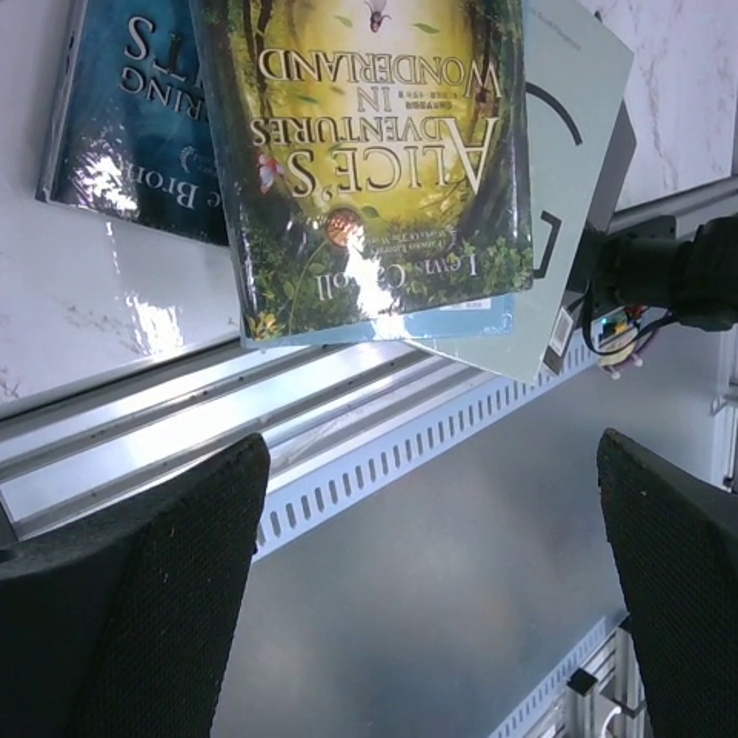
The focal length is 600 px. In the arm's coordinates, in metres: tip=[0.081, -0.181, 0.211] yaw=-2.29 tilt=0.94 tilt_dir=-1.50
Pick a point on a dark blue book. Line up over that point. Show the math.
Dark blue book: at (129, 152)
Going straight down, the gripper lands at: (139, 330)
Gap right in the picture ~ -0.002 m
Gap up in the picture ~ 0.080 m
Picture right, in the arm's axes = (cos(yaw), sin(yaw)) = (cos(-2.29), sin(-2.29)) = (-0.659, -0.752)
Picture up, in the arm's axes = (-sin(yaw), cos(yaw)) = (0.752, -0.659)
Move = gap right * picture right + gap up * picture up = -0.002 * (-0.659, -0.752) + 0.080 * (0.752, -0.659) = (0.061, -0.051) m
New position = tip + move = (0.081, -0.181) + (0.061, -0.051) = (0.142, -0.232) m
Length of the move = sqrt(0.061**2 + (-0.051)**2) = 0.080 m
Lined up to begin with (within 0.02 m)? 0.080 >= 0.02, so no
